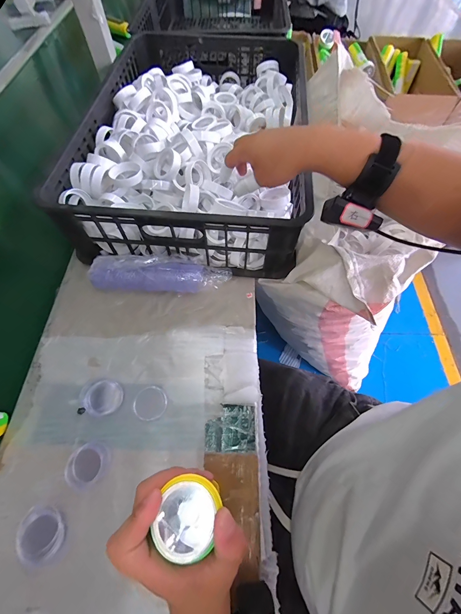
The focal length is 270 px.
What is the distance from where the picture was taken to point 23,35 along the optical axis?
3.165ft

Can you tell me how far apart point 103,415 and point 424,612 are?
35.6 cm

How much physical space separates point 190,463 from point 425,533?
0.24 metres

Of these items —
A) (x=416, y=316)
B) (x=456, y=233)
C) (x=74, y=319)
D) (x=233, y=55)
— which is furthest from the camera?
(x=416, y=316)

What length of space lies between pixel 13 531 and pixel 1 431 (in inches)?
4.77

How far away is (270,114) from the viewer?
1.915 feet

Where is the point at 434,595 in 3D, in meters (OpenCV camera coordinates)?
(0.131, 0.185, 0.176)

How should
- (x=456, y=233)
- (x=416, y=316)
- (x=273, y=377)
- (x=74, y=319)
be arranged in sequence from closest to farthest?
1. (x=456, y=233)
2. (x=74, y=319)
3. (x=273, y=377)
4. (x=416, y=316)

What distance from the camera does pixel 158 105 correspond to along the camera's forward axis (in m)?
0.56

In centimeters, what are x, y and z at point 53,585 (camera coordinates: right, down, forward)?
(-18.6, 29.4, 28.8)

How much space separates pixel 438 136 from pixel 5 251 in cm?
104.2

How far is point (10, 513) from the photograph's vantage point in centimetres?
31.7

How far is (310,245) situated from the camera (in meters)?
0.46

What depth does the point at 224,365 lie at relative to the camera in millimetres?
392

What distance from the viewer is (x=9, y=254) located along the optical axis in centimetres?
78.0

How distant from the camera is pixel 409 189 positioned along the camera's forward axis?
0.30 meters

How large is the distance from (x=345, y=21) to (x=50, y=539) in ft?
6.77

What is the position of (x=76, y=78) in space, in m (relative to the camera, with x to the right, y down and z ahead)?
(-0.691, -1.028, 1.230)

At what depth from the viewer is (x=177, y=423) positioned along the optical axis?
37.0 centimetres

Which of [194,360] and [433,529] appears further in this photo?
[194,360]

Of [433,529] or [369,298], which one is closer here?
[433,529]

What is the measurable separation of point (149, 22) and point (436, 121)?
904 millimetres

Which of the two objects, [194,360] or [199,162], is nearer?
[194,360]
